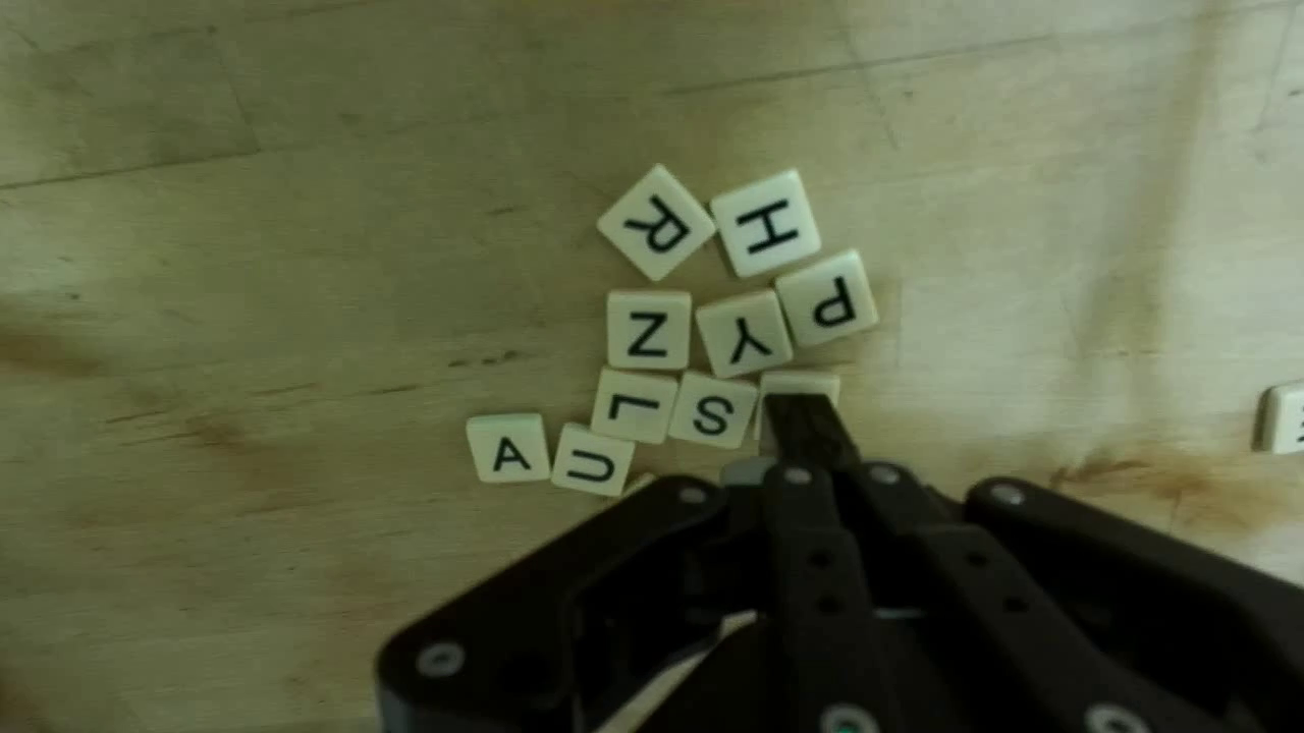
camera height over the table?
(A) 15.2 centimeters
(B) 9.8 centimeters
A
